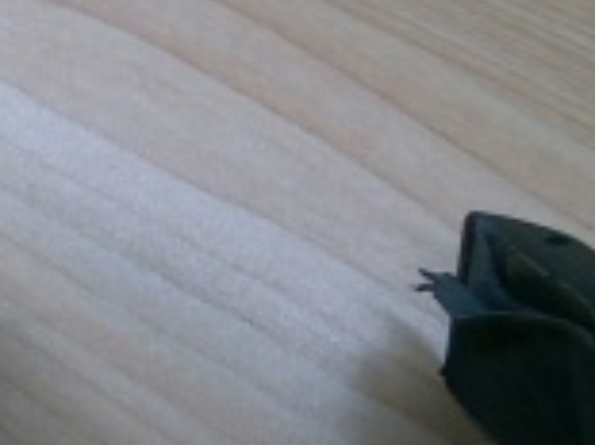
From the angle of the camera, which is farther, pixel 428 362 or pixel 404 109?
pixel 404 109

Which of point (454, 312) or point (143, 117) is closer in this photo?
point (454, 312)

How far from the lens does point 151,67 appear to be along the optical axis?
5.04 inches

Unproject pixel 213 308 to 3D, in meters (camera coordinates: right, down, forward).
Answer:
(-0.011, 0.011, 0.110)

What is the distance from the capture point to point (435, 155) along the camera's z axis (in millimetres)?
129

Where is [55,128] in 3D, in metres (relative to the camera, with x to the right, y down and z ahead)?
(-0.036, -0.014, 0.119)

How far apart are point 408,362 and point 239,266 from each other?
2.5cm

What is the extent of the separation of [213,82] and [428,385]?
5.4 cm

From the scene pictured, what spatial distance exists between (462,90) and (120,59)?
5.3 centimetres

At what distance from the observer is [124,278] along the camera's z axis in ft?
0.359

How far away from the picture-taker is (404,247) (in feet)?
0.393

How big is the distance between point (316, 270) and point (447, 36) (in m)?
0.049

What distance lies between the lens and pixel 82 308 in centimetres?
10.6

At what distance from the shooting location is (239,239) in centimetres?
11.5

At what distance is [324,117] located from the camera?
12.9 centimetres

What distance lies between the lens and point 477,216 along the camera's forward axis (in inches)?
3.76

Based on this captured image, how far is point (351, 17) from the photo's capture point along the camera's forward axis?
140 mm

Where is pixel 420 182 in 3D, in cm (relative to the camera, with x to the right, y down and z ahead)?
(1.7, -0.6, 12.6)

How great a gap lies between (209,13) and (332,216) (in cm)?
4.1

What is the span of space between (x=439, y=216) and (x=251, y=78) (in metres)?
0.035

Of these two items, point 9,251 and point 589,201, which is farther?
point 589,201
